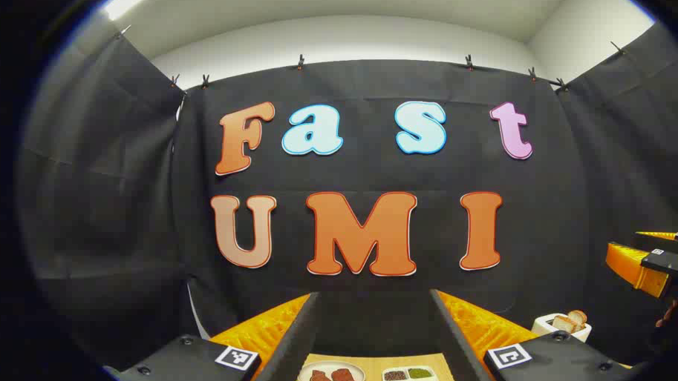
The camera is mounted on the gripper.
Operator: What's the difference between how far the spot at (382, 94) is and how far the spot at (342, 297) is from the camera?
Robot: 14.5cm
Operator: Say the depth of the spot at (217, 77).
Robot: 112.4cm
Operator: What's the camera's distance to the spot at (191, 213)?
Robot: 94.3cm
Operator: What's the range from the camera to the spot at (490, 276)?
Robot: 58.4cm
